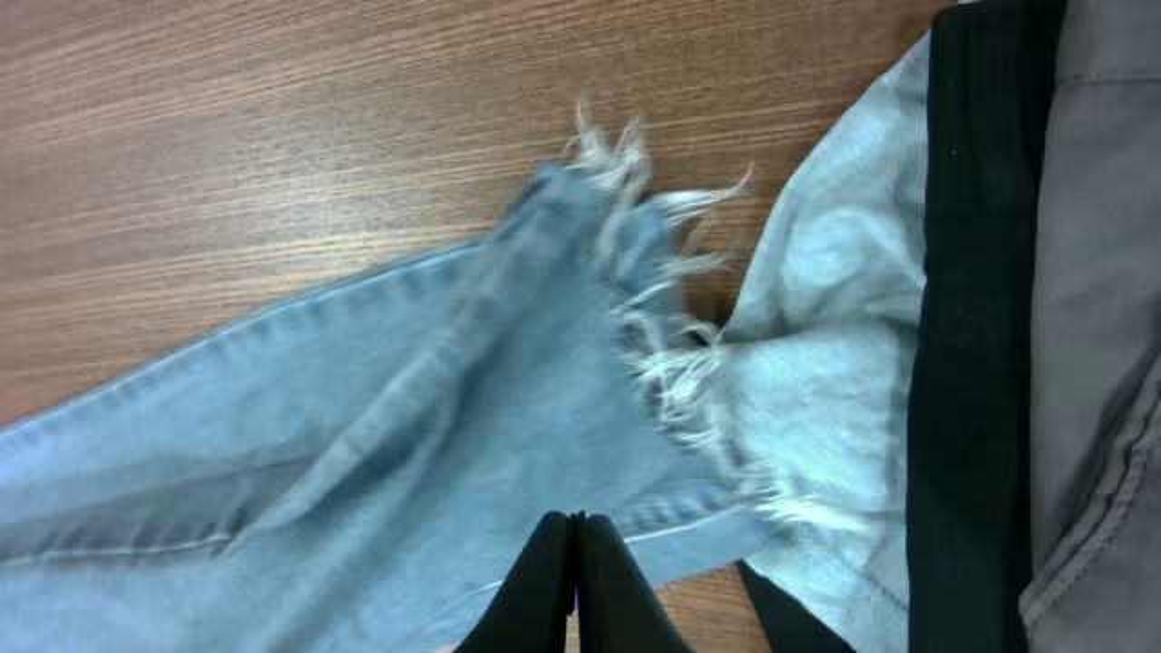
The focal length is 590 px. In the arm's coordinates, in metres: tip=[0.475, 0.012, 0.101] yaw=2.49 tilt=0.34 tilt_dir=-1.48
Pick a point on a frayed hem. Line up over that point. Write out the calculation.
Frayed hem: pixel (663, 345)
Spot straight below the gripper: (650, 377)
Offset right in the picture ≈ 0.004 m
Offset up in the picture ≈ 0.010 m
Picture right, in the arm's axes = (cos(yaw), sin(yaw)) = (cos(2.49), sin(2.49)) = (-0.795, 0.606)
Picture up, in the arm's axes = (-sin(yaw), cos(yaw)) = (-0.606, -0.795)
Move = offset right × picture right + offset up × picture up = 0.004 × (-0.795, 0.606) + 0.010 × (-0.606, -0.795) = (-0.009, -0.006) m
Target = tip + move = (0.475, 0.012) + (-0.009, -0.006) = (0.466, 0.006) m
Distance to move = √((-0.009)² + (-0.006)²) = 0.011 m
Already lined up (within 0.02 m)? 0.011 < 0.02, so yes
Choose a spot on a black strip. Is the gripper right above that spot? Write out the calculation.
Black strip: pixel (973, 272)
Spot straight below the gripper: (650, 377)
Offset right in the picture ≈ 0.084 m
Offset up in the picture ≈ 0.039 m
Picture right, in the arm's axes = (cos(yaw), sin(yaw)) = (cos(2.49), sin(2.49)) = (-0.795, 0.606)
Picture up, in the arm's axes = (-sin(yaw), cos(yaw)) = (-0.606, -0.795)
Move = offset right × picture right + offset up × picture up = 0.084 × (-0.795, 0.606) + 0.039 × (-0.606, -0.795) = (-0.090, 0.020) m
Target = tip + move = (0.475, 0.012) + (-0.090, 0.020) = (0.385, 0.032) m
Distance to move = √((-0.090)² + 0.020²) = 0.092 m
Lined up (within 0.02 m)? 0.092 ≥ 0.02, so no
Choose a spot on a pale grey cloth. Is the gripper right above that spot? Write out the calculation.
Pale grey cloth: pixel (835, 272)
Spot straight below the gripper: (650, 377)
Offset right in the picture ≈ 0.053 m
Offset up in the picture ≈ 0.036 m
Picture right, in the arm's axes = (cos(yaw), sin(yaw)) = (cos(2.49), sin(2.49)) = (-0.795, 0.606)
Picture up, in the arm's axes = (-sin(yaw), cos(yaw)) = (-0.606, -0.795)
Move = offset right × picture right + offset up × picture up = 0.053 × (-0.795, 0.606) + 0.036 × (-0.606, -0.795) = (-0.064, 0.003) m
Target = tip + move = (0.475, 0.012) + (-0.064, 0.003) = (0.411, 0.015) m
Distance to move = √((-0.064)² + 0.003²) = 0.064 m
Lined up (within 0.02 m)? 0.064 ≥ 0.02, so no
